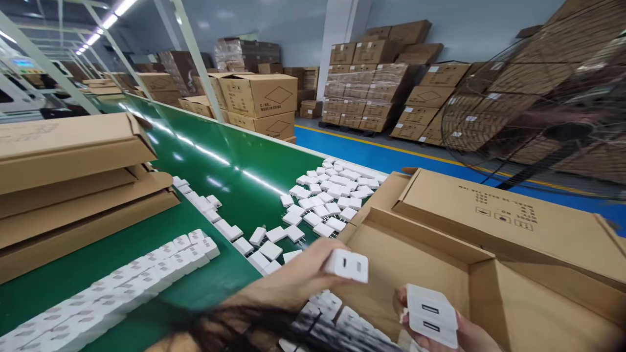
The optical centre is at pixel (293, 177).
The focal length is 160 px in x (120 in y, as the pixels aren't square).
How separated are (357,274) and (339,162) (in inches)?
23.24

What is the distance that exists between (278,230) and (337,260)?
251mm

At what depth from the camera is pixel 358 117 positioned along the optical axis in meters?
2.377

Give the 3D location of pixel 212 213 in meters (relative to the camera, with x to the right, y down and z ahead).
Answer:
(-0.251, 0.149, 0.481)

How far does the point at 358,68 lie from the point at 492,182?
2.279m

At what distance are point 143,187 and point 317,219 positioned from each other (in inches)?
17.74

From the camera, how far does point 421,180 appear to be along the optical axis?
1.687 feet

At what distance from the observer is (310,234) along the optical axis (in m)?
0.437

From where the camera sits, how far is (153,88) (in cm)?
222.9

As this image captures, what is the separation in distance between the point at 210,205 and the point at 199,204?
46 millimetres

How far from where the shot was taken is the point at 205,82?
102.3cm

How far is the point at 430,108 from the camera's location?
1.840 metres

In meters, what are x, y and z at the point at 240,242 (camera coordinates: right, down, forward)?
(-0.133, 0.219, 0.394)

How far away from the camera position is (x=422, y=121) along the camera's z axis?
1982 mm

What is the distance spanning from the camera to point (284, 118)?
119.1cm

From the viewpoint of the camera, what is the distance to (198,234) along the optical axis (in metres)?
0.331

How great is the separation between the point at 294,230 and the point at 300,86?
456.5cm

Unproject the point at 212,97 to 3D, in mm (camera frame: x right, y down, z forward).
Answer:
(-571, -738, 1094)
